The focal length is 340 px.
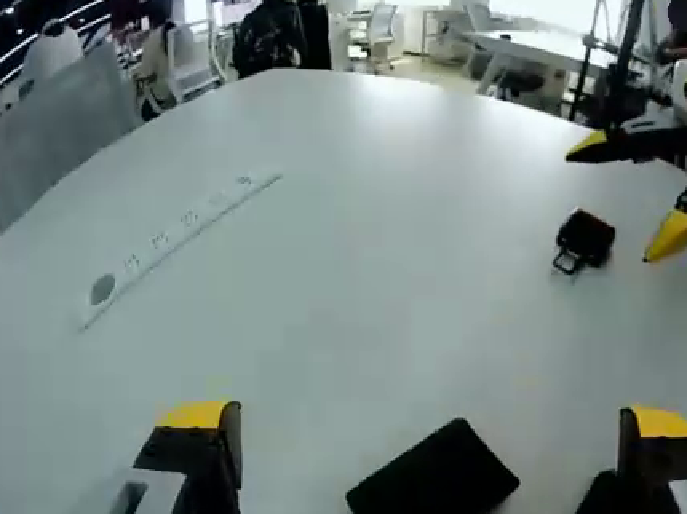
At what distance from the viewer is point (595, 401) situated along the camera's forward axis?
0.521 ft

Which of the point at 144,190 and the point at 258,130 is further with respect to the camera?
the point at 258,130

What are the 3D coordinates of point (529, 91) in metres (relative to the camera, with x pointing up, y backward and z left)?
(1.280, -2.053, -1.350)

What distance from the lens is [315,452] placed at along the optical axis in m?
0.173

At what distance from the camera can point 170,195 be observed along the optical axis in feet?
1.330

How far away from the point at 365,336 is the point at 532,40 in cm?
223.9

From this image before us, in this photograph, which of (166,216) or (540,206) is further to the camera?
(166,216)

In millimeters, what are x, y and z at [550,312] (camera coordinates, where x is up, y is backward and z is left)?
(-43, -216, -152)

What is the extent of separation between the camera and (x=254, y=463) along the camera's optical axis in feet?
0.561

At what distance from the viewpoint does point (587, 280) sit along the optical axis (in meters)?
0.230

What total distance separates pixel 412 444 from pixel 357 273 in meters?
0.140

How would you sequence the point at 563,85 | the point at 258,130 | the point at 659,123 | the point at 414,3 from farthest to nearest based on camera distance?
the point at 414,3
the point at 563,85
the point at 258,130
the point at 659,123

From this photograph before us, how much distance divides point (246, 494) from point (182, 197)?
350mm

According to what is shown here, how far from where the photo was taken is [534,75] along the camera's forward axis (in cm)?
202.4

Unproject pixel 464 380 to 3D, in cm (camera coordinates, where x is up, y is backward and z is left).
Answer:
(-7.9, -19.2, -7.2)

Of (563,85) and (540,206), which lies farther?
(563,85)

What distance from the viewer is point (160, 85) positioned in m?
1.946

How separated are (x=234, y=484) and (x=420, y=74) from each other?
12.556ft

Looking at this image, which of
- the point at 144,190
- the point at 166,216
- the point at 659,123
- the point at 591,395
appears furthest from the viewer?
the point at 144,190

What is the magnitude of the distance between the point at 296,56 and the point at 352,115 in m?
2.231

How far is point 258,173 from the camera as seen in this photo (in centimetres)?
41.3

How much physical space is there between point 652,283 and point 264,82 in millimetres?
921

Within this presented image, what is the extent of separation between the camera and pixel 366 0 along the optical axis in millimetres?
3825
